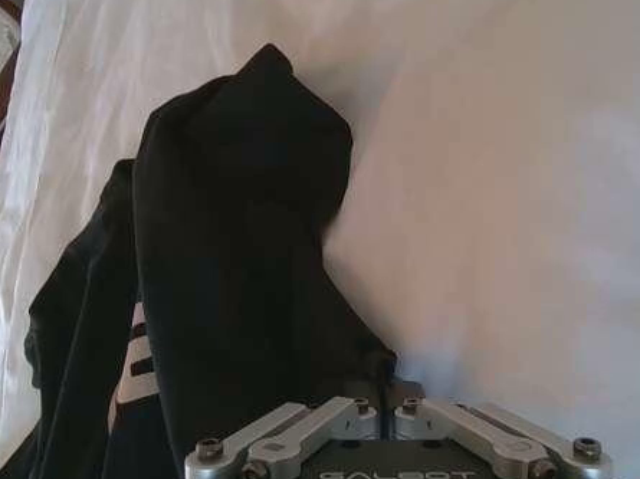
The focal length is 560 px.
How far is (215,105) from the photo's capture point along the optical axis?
31.7cm

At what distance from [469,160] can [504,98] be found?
2.9 centimetres

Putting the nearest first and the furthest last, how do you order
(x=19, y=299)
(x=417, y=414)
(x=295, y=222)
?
(x=417, y=414) → (x=295, y=222) → (x=19, y=299)

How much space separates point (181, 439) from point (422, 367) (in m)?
0.110

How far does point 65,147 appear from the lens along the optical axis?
0.663m

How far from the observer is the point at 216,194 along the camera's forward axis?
0.306 metres

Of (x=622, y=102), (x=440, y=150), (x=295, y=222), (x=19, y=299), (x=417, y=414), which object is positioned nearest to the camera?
(x=417, y=414)

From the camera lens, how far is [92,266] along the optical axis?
0.419 m

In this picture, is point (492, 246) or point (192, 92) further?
point (192, 92)

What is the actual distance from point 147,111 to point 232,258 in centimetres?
28.8

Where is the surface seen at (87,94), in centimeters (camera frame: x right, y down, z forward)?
(-27.5, -17.2, 68.7)

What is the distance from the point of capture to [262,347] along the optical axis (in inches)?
10.28

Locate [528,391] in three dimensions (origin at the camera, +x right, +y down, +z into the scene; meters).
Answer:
(0.070, 0.051, 0.183)

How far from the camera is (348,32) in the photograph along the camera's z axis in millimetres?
343

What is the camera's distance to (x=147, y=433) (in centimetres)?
30.1

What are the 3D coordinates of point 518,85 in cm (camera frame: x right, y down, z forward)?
(8.1, -6.3, 22.7)

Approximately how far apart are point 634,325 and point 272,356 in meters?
0.152

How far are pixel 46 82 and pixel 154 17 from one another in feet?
0.998

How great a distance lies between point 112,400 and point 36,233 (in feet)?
1.057

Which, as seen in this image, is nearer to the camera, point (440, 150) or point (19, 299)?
point (440, 150)

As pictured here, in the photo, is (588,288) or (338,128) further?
(338,128)

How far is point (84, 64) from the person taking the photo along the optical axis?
734mm

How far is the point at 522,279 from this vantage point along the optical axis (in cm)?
19.7
